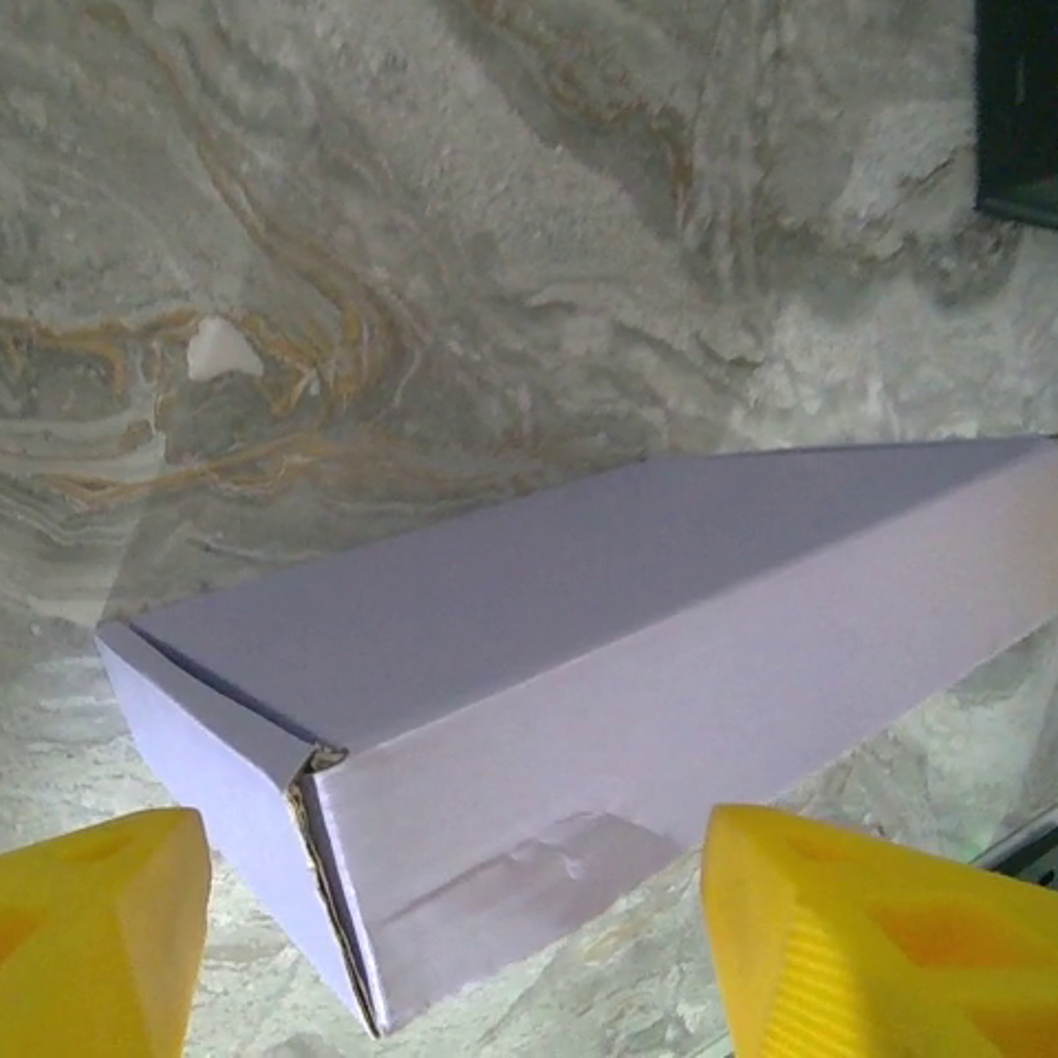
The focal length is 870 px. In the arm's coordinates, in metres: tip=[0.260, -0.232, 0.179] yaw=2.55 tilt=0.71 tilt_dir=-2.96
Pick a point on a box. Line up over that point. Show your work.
Box: at (446, 732)
Spot straight below the gripper: (371, 809)
Offset right in the picture ~ 0.011 m
Offset up in the picture ~ 0.009 m
Picture right, in the arm's axes = (cos(yaw), sin(yaw)) = (cos(2.55), sin(2.55)) = (-0.830, 0.558)
Picture up, in the arm's axes = (-sin(yaw), cos(yaw)) = (-0.558, -0.830)
Move = offset right * picture right + offset up * picture up = 0.011 * (-0.830, 0.558) + 0.009 * (-0.558, -0.830) = (-0.014, -0.001) m
New position = tip + move = (0.260, -0.232) + (-0.014, -0.001) = (0.246, -0.233) m
Length of the move = sqrt((-0.014)**2 + (-0.001)**2) = 0.014 m
Lined up to begin with (within 0.02 m)? 0.014 < 0.02, so yes
